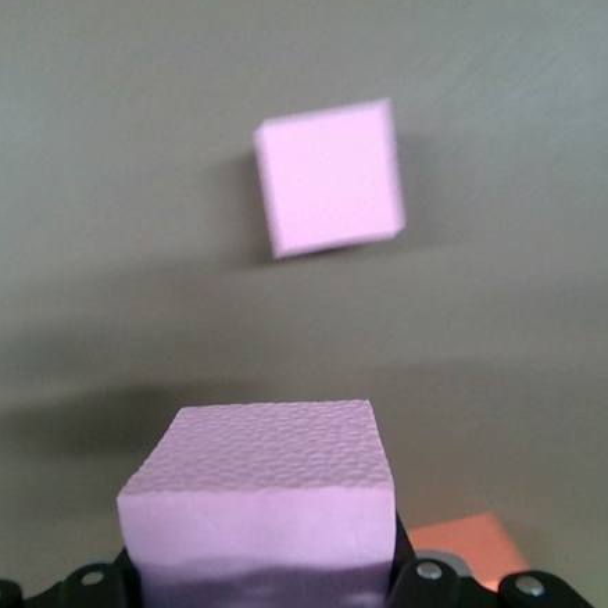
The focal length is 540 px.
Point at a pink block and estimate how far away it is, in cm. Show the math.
Position in the image: (328, 163)
Endpoints: (320, 111), (342, 244)
Apparent size = √((342 - 320)² + (244 - 111)²) = 135 px
True size ≈ 6.0 cm
Distance from the camera = focal length × true size / apparent size = 540 × 6.0 / 135 = 24.0 cm
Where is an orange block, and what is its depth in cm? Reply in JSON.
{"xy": [476, 537], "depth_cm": 33.4}
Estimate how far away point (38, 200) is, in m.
0.304
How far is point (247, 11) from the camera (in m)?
0.287
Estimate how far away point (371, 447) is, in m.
0.131
